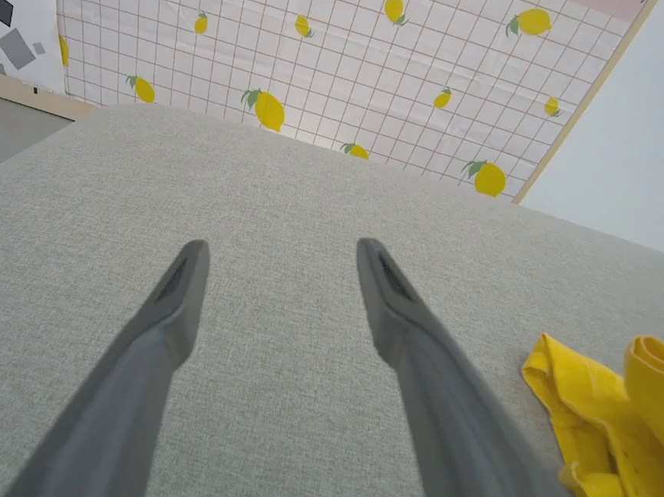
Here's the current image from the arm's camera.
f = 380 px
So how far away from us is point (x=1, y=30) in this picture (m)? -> The camera is 0.794 metres from point (x=1, y=30).
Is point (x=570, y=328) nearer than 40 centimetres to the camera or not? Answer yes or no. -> yes
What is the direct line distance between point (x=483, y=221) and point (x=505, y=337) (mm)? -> Approximately 170 millimetres.
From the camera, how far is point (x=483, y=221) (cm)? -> I'd say 42.2 centimetres.
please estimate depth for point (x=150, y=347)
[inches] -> About 2.8 inches from the camera.
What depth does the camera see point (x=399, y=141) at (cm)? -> 96.2 centimetres.
